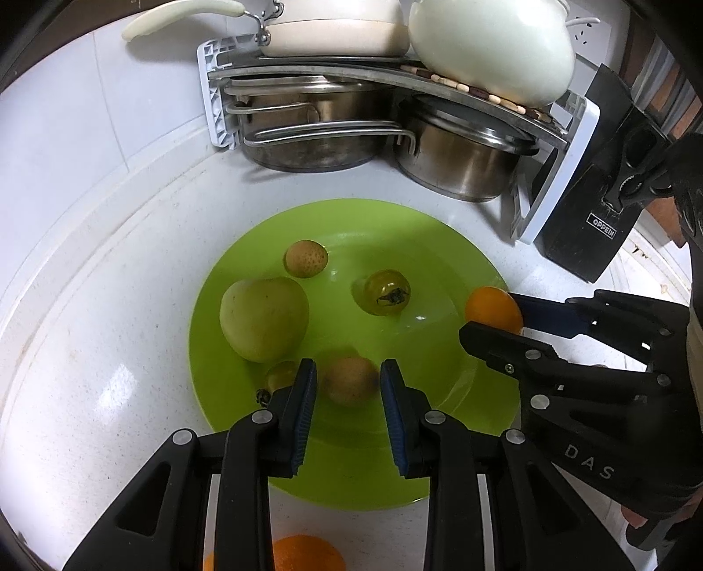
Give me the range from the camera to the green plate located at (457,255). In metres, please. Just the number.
0.198
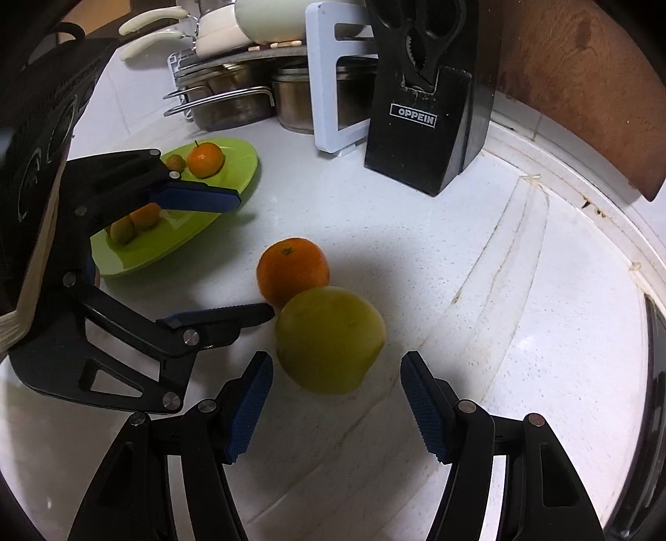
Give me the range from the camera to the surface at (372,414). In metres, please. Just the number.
0.118
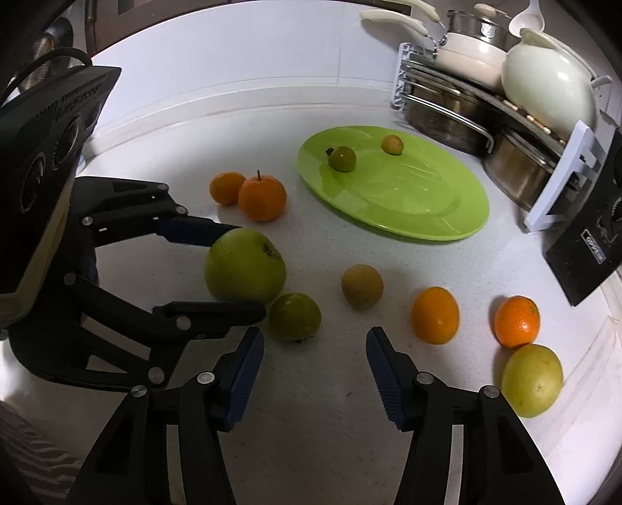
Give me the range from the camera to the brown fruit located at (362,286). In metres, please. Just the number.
0.141
